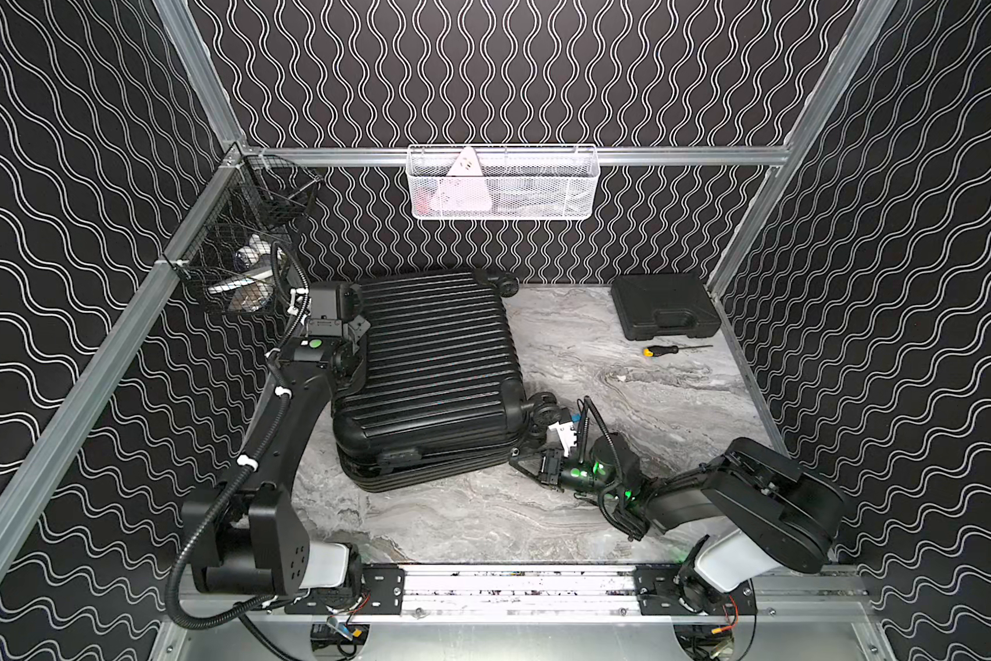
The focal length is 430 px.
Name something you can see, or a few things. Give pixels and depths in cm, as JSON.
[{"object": "black wire mesh basket", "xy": [233, 255], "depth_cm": 85.0}, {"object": "pink triangle card", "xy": [465, 188], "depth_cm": 87.5}, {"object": "aluminium base rail", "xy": [586, 593], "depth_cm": 77.1}, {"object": "black plastic tool case", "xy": [674, 304], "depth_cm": 109.8}, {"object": "yellow black screwdriver", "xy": [652, 351], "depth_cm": 106.2}]
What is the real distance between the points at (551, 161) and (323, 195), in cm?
55.2
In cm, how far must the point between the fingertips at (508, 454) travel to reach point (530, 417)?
9.2
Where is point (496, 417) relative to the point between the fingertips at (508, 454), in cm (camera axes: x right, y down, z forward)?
-2.3, -7.9, -5.4
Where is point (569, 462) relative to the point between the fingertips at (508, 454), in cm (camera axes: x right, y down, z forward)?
10.3, -0.1, -5.5
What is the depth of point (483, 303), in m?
0.907
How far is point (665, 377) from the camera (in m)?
1.042
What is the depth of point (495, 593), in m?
0.766
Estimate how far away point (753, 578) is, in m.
0.567
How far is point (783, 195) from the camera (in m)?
0.996
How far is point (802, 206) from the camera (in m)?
0.939
